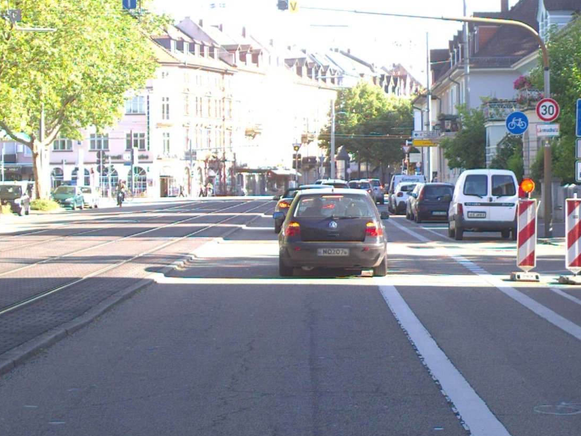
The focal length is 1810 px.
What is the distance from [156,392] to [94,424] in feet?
5.66

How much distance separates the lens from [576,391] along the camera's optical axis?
13.3 metres

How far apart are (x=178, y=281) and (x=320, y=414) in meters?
15.3

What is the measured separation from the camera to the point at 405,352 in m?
16.3

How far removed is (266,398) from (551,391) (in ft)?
7.12

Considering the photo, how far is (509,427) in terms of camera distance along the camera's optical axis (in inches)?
443

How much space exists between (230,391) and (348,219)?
47.1 ft

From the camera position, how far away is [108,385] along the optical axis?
1355 cm

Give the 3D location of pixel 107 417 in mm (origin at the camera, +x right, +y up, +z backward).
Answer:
(-1181, -1274, -11711)

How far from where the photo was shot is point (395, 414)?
1190 centimetres

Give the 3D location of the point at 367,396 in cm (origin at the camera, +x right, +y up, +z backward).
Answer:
(55, -126, -1294)

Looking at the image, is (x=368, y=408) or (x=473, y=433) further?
(x=368, y=408)

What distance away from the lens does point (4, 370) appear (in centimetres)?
1386

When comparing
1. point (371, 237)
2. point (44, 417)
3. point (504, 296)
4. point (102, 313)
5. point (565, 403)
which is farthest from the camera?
point (371, 237)

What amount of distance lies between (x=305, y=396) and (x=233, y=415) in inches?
46.8

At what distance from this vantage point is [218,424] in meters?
11.3

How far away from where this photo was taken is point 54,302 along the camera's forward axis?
20.8 metres

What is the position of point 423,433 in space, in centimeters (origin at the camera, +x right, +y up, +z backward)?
(81, -130, -1096)

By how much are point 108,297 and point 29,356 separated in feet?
23.9

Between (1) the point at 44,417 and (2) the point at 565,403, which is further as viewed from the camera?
(2) the point at 565,403

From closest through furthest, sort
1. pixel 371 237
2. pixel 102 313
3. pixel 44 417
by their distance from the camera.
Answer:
pixel 44 417 → pixel 102 313 → pixel 371 237

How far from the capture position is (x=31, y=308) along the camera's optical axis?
65.7 ft
